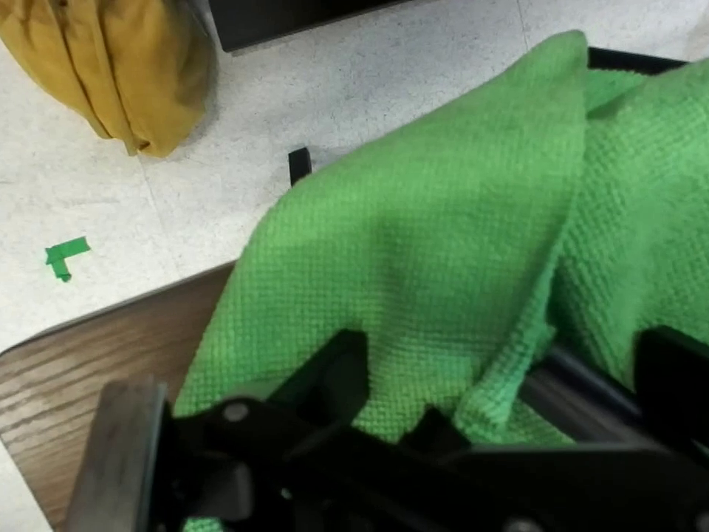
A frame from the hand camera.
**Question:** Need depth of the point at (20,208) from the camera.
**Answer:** 906 mm.

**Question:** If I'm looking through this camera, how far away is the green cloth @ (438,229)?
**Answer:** About 131 mm.

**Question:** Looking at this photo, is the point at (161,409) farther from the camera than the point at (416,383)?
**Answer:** no

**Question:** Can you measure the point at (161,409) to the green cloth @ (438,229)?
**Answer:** That's roughly 72 mm.

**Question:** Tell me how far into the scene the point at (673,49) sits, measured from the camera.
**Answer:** It's 723 mm away.

